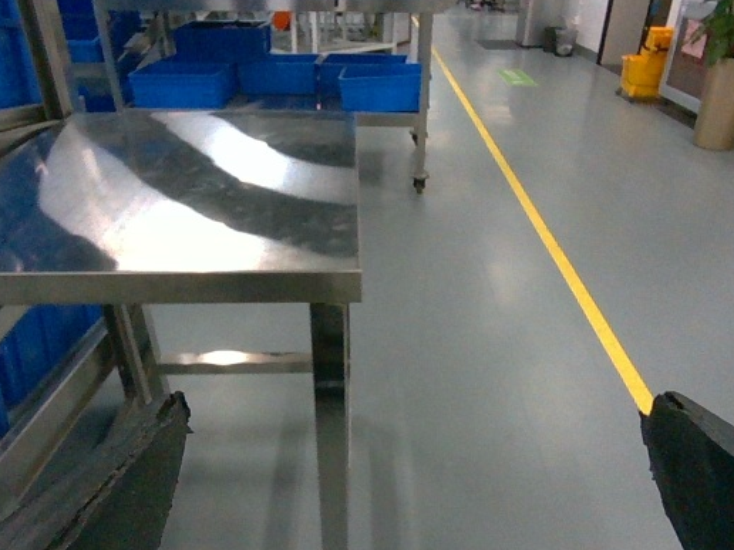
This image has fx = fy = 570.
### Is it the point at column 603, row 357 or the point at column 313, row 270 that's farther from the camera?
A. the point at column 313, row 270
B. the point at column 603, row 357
B

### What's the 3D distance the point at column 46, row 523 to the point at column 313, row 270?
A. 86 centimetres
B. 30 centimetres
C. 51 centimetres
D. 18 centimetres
C

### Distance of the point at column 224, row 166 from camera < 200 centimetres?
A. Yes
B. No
A

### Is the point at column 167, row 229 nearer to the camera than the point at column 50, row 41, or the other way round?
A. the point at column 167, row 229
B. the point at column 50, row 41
A

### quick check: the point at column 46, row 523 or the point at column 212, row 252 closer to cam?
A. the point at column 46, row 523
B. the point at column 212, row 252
A

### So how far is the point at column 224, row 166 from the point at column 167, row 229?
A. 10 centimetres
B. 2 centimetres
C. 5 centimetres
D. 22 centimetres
D

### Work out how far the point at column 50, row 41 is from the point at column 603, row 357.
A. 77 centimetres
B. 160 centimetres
B

